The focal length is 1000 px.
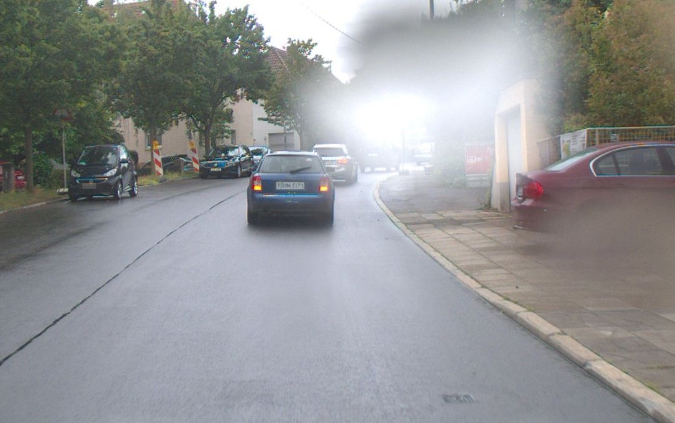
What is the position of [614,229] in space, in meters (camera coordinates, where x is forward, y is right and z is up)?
(13.57, 3.72, -0.22)

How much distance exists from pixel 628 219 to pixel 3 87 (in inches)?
769

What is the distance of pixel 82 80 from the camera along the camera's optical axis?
105ft

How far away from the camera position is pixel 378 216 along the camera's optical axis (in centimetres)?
2186

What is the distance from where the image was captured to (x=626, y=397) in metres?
6.44

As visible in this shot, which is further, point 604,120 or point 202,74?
point 202,74

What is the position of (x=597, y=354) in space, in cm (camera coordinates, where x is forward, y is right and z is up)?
(733, 187, -97)

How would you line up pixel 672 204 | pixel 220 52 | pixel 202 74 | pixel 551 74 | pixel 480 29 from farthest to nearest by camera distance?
pixel 220 52 → pixel 202 74 → pixel 480 29 → pixel 551 74 → pixel 672 204

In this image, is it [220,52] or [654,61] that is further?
[220,52]

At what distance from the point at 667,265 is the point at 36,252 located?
29.2 feet

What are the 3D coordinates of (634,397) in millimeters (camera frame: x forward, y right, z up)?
(6459, 1881, -1116)

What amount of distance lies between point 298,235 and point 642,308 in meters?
9.00

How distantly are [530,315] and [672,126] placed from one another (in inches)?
333

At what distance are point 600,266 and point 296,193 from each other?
782 centimetres

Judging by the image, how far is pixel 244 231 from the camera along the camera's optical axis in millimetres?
17866

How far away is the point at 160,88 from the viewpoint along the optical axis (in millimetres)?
43504

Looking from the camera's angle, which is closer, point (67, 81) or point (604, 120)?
point (604, 120)

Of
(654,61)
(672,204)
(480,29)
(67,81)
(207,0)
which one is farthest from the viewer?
(207,0)

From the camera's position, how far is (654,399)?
6.08 meters

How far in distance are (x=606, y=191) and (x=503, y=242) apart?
216 centimetres

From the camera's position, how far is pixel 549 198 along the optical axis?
13660 millimetres

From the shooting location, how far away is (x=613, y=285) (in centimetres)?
1055

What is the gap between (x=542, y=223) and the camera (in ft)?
45.0
